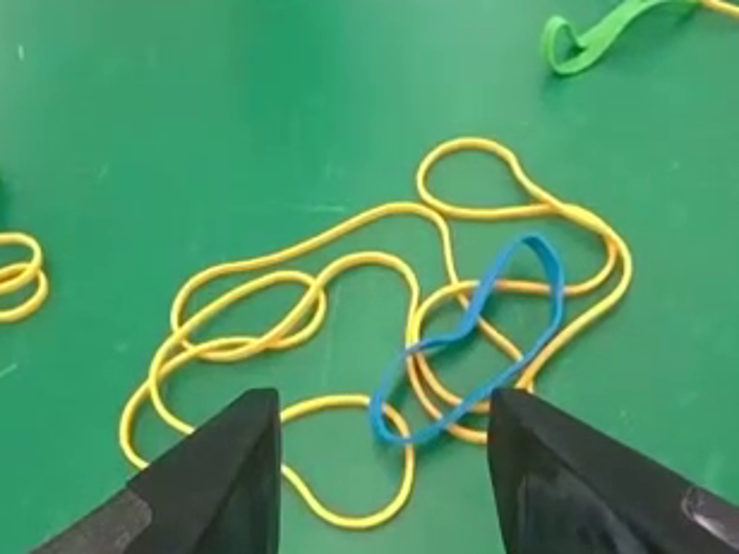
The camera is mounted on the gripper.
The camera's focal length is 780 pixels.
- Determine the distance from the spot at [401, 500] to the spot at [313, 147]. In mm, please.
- approx 136mm
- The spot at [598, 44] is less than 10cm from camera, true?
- Nope
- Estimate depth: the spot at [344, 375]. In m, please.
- That's 0.222m.
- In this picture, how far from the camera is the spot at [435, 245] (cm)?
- Around 24.7cm.
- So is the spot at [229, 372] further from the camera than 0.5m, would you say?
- Nope
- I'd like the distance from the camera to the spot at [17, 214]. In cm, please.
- About 27.6cm from the camera.
